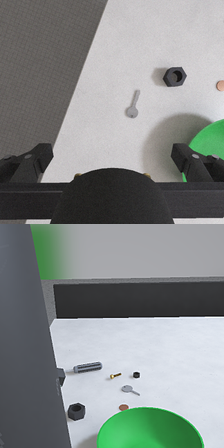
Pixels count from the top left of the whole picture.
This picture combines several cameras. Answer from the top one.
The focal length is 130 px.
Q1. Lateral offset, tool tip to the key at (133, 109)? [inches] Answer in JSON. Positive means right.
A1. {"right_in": 1.5}

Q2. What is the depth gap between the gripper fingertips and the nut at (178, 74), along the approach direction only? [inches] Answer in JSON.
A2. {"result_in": 5.8}

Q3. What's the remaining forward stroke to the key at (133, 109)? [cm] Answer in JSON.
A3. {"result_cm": 12.8}

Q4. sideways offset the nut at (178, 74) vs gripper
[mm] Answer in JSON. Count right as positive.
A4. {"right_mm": 121}

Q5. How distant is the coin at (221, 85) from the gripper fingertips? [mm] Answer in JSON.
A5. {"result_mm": 259}

